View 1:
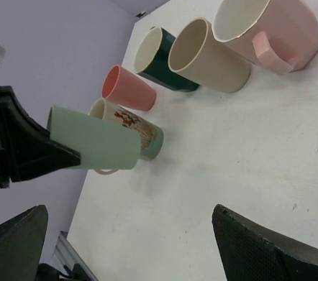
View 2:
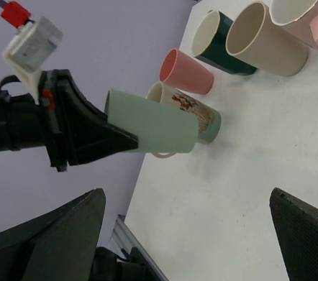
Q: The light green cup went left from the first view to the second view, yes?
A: no
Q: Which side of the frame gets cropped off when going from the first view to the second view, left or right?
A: right
